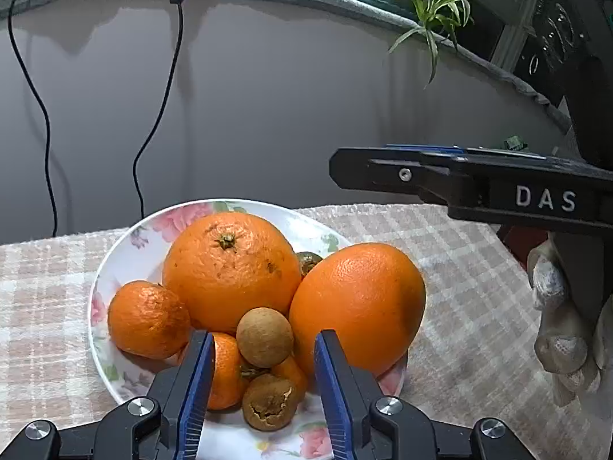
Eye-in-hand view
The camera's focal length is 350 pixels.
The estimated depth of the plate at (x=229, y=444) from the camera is 13 centimeters.
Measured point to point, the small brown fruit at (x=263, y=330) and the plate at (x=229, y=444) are 5 centimeters apart.
